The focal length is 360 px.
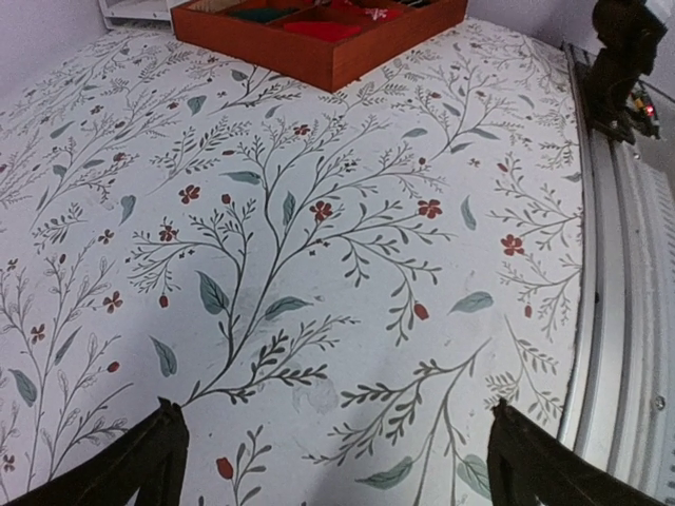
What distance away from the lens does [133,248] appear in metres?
0.213

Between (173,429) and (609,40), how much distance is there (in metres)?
0.514

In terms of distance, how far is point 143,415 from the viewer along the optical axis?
15.5 cm

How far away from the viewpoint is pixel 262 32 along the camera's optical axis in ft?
1.006

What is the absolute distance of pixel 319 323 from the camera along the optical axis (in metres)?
0.191

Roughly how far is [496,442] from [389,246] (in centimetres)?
14.7

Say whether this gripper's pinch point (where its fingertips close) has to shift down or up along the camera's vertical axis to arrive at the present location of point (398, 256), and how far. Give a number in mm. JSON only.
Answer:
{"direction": "up", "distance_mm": 46}

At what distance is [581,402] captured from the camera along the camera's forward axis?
0.162 meters

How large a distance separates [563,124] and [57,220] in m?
0.485

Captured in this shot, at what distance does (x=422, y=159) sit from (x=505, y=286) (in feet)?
0.383

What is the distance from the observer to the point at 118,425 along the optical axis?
151mm

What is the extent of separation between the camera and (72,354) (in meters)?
0.169

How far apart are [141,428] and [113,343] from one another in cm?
12.9

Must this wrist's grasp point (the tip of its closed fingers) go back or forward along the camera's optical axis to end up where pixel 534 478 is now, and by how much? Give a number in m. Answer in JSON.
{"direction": "back", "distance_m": 0.030}

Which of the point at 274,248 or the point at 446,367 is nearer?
the point at 446,367

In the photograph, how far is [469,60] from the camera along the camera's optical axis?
0.381 meters

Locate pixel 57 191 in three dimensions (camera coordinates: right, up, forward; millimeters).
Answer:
(-237, 48, 242)

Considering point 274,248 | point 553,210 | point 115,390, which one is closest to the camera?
point 115,390

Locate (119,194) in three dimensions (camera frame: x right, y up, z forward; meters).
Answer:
(-0.164, 0.041, 0.240)

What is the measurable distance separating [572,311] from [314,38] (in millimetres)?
300

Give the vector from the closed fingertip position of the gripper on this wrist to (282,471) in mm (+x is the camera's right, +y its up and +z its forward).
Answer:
(-25, -54, 52)

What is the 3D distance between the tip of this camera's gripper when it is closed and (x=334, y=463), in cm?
7.5

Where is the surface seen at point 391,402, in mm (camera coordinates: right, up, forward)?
(29, -77, 167)

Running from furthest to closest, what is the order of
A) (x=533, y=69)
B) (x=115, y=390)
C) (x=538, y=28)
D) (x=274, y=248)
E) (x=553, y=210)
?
(x=538, y=28)
(x=533, y=69)
(x=553, y=210)
(x=274, y=248)
(x=115, y=390)

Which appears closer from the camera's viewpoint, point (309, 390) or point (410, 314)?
point (309, 390)

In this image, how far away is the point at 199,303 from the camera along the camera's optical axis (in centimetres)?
19.4

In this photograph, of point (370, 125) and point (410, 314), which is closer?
point (410, 314)
